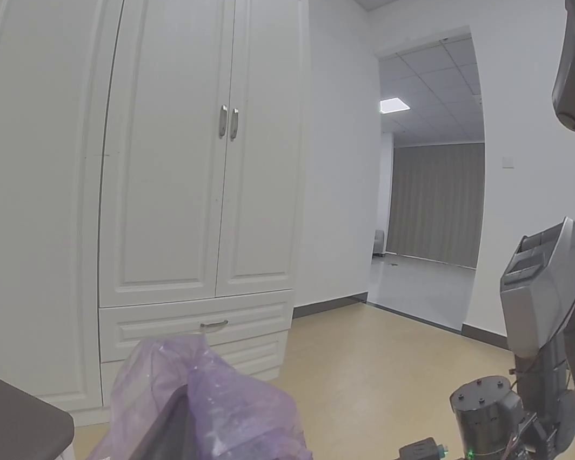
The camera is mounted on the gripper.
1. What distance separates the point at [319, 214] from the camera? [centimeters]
213.8 cm.
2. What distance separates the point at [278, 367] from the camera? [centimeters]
122.6 cm.
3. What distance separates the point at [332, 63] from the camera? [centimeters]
213.5 cm.
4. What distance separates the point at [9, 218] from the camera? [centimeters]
46.6 cm.
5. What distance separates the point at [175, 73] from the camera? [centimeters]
75.6 cm.
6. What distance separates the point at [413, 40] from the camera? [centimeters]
231.4 cm.
